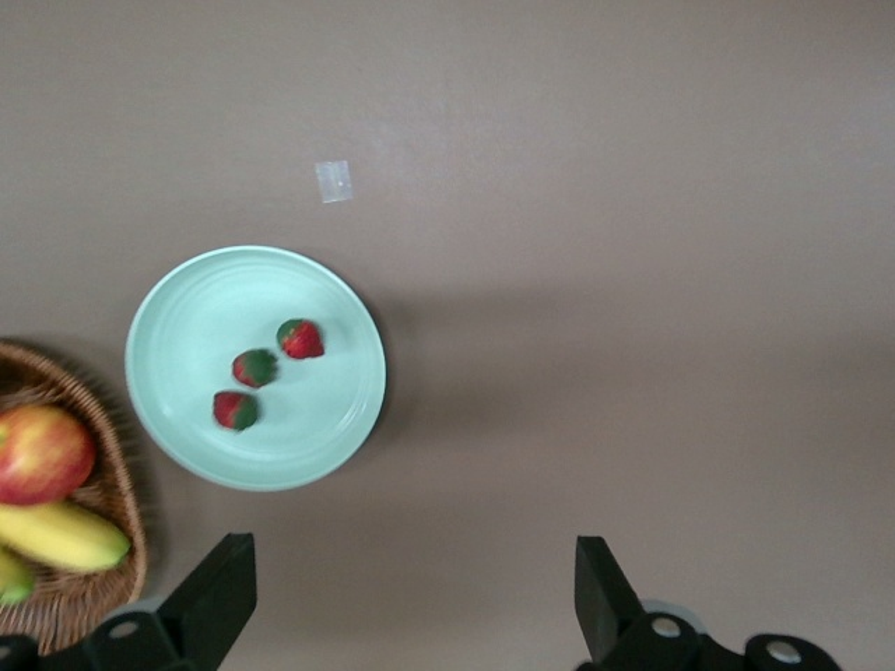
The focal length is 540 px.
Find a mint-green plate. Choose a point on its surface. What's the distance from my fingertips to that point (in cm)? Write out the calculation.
Where the fingertips would meet: pixel (417, 546), depth ~ 16.4 cm
Mint-green plate: pixel (218, 306), depth ~ 42.8 cm
Ahead = object depth - fingertip depth = 42.8 - 16.4 = 26.4 cm
Right of the fingertips ~ -17.4 cm
Down from the fingertips ~ -9.0 cm
Distance = sqrt(ahead**2 + right**2 + down**2) = sqrt(26.4**2 + (-17.4)**2 + (-9.0)**2) = 32.9 cm
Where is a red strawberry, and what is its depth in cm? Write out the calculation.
Position in the image: (297, 336)
Opposite edges: (277, 338), (320, 338)
Size in pixels = 320 - 277 = 43 px
True size ~ 3.3 cm
Depth = focal length * true size / size in pixels = 540 * 3.3 / 43 = 41.4 cm
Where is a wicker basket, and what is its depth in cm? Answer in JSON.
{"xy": [66, 604], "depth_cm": 46.5}
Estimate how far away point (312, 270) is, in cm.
41.5
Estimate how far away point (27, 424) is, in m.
0.38
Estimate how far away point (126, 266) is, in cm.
42.3
